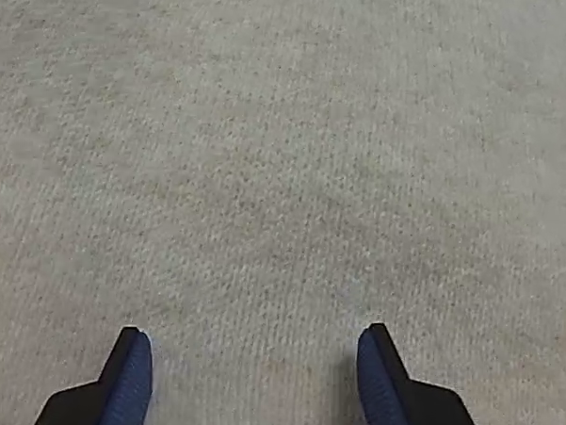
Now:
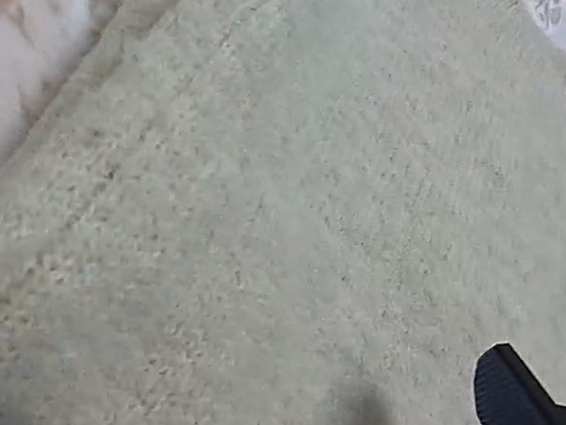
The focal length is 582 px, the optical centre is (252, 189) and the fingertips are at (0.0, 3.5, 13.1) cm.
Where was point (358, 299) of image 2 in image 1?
[163, 245]
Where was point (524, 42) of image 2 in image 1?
out of view
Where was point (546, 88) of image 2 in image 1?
out of view
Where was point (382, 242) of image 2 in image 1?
[178, 179]
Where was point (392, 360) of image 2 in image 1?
[226, 286]
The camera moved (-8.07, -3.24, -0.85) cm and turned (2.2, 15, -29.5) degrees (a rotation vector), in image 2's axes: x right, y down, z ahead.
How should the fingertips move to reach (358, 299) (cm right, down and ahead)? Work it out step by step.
In image 1: (163, 245)
Lens distortion: small
Corrected for the turn = (163, 245) rotated by (-2.2, -15, 29.5) degrees = (-21, 176)
Shift in x = -21 - 358 = -379 px
Pixels from centre = -21 - 252 = -273 px
Depth = (focal length * move right - pixels from centre * move ahead) / shift = (582 * (-8.07) - (-273) * (-0.85)) / (-379) = (-4696.74 - 232.05) / (-379) = -4928.79 / (-379) = 13.0 cm
Right of the camera = (x - centre x) * depth / focal length = (358 - 252) * 13.0 / 582 = 2.4 cm
Down from the camera = (y - centre y) * depth / focal length = (299 - 189) * 13.0 / 582 = 2.5 cm
Offset = (right, down, depth) - fingertips = (2.4, 2.5, 13.0) - (0.0, 3.5, 13.1) = (2.4, -1.0, -0.1) cm
Between the fingers? maybe
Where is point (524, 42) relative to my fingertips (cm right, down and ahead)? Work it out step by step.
In image 1: out of view, so can't triangulate
Estimated depth ≈ 23.5 cm
Right of the camera ≈ 12.2 cm
Down from the camera ≈ -6.6 cm
Offset = (right, down, depth) - fingertips = (12.2, -6.6, 23.5) - (0.0, 3.5, 13.1) = (12.2, -10.1, 10.4) cm
Between the fingers? no
